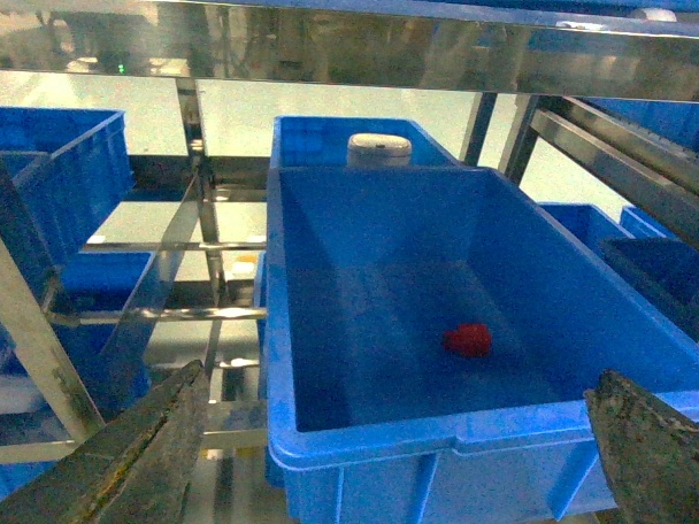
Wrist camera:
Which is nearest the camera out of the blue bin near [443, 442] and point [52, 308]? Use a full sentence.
Of the blue bin near [443, 442] and point [52, 308], the lower depth value goes to the blue bin near [443, 442].
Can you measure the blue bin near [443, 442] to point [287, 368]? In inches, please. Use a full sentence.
From the blue bin near [443, 442] to point [287, 368] it is 4.7 in.
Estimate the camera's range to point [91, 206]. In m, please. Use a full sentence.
From the viewpoint of this photo, point [91, 206] is 0.843 m away.
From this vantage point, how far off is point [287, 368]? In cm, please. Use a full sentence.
The estimated depth of point [287, 368] from the camera is 33.0 cm.
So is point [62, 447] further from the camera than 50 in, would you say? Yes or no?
no
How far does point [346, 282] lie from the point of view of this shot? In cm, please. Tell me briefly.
Point [346, 282] sits 73.2 cm from the camera.
